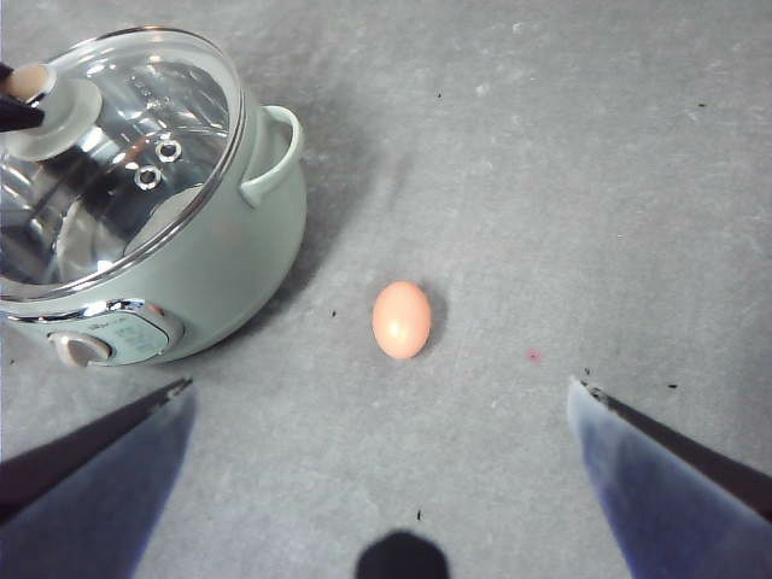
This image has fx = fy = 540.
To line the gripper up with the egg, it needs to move 0.4 centimeters to the right.
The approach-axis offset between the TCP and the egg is 24.1 centimeters.
